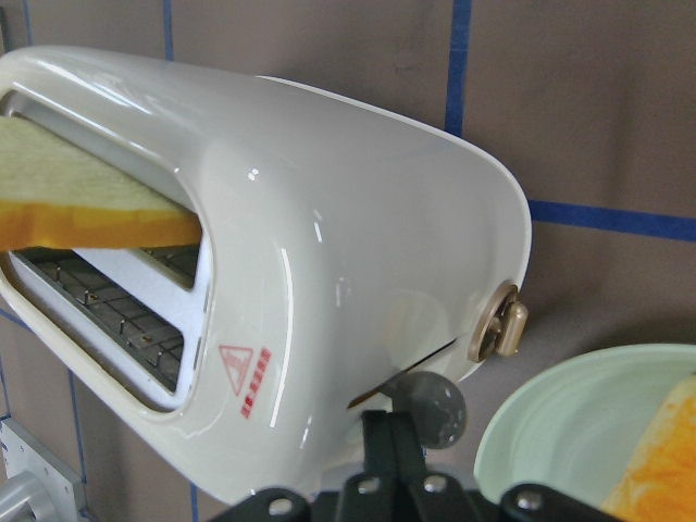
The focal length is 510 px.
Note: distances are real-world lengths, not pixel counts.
### Kindly provide the distance between the spot at (549,264) and the spot at (355,131).
Approx. 5.2 inches.

### Find the depth of the spot at (591,435).
Approx. 10.0 inches.

### I'm trying to figure out if the spot at (368,28) or the spot at (456,375) is closer to the camera. Which?
The spot at (456,375).

### How far is the spot at (339,96) from the spot at (456,375)?
Approx. 6.9 inches.

### What's the distance to the spot at (549,264) from the camera position?
Approx. 9.9 inches.

### how about the spot at (339,96), is it farther than 5.1 inches from the camera
Yes or no?
Yes.

